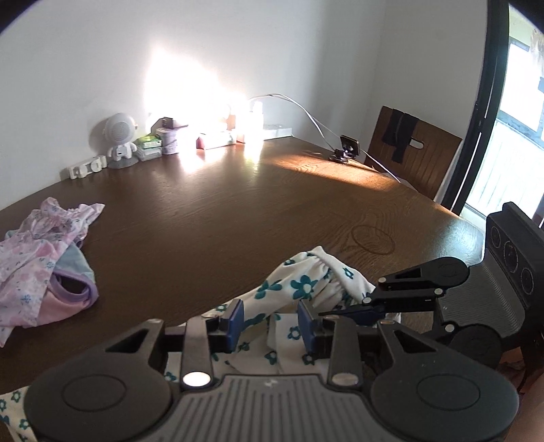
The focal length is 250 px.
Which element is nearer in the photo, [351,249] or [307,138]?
[351,249]

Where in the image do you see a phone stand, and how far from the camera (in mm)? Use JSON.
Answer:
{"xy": [345, 150], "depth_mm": 699}

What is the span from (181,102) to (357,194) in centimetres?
52.8

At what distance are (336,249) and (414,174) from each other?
82.6 cm

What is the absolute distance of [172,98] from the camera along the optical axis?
56.7 centimetres

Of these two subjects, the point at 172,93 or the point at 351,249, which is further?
the point at 172,93

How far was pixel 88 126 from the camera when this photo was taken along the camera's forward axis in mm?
444

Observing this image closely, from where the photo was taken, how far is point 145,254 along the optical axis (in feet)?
0.979

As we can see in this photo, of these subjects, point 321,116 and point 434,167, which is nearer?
point 434,167

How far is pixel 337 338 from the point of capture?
0.267ft

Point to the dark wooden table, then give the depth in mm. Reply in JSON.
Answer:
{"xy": [221, 221], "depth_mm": 376}

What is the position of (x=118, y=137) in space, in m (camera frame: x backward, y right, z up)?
(-0.472, -0.355, 0.252)

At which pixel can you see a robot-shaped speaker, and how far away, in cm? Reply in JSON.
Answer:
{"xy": [119, 136], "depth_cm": 47.0}

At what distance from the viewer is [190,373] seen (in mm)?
62

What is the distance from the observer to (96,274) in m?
0.259

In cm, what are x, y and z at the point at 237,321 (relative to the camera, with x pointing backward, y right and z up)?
(-11.8, -1.6, -3.6)

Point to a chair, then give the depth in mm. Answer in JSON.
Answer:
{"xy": [418, 163], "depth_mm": 896}

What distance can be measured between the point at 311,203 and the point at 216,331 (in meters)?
0.382

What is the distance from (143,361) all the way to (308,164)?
24.07 inches

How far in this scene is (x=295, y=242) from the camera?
1.159ft

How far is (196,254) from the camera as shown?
12.28 inches
